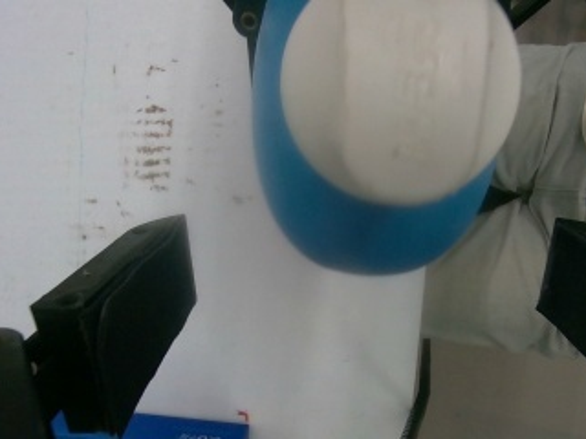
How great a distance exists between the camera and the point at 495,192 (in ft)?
1.695

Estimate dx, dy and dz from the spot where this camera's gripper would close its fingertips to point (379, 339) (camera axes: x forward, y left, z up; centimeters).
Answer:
(22.2, -5.5, -9.5)

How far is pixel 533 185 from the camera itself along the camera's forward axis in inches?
18.48

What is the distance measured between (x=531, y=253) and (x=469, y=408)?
715mm

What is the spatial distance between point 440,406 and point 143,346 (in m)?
1.078

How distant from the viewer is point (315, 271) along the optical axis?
33.8cm

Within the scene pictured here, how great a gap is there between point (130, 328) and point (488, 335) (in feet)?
1.597

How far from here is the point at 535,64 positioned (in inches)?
16.32

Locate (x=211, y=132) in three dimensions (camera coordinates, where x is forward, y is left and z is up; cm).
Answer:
(34.2, 6.8, 7.3)

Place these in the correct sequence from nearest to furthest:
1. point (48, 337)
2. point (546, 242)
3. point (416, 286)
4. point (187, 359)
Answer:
point (48, 337), point (416, 286), point (187, 359), point (546, 242)

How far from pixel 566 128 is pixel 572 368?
827 mm

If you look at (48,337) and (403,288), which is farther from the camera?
(403,288)

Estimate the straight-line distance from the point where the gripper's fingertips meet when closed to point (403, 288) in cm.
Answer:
23.7

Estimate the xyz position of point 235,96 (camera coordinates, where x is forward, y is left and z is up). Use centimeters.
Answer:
(33.9, 4.8, 10.4)

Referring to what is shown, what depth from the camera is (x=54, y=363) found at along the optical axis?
2.58 inches

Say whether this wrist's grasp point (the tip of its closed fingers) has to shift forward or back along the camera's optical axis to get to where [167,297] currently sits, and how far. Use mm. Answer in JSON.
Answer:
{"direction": "back", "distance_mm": 24}

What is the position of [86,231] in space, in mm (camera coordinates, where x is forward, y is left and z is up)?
(356, 175, -10)

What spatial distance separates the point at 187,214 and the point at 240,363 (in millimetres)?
135

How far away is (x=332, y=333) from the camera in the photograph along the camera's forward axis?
1.111 feet

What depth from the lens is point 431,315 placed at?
0.462 m

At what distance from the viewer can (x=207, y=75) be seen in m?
0.341

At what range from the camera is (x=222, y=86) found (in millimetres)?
340

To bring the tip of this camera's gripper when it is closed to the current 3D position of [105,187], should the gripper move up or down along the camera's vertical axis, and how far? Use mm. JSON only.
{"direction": "up", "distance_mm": 35}

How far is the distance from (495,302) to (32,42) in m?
0.519

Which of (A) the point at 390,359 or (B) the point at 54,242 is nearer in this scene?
(A) the point at 390,359

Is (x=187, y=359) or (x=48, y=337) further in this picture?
(x=187, y=359)

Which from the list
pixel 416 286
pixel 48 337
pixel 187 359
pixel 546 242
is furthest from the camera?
pixel 546 242
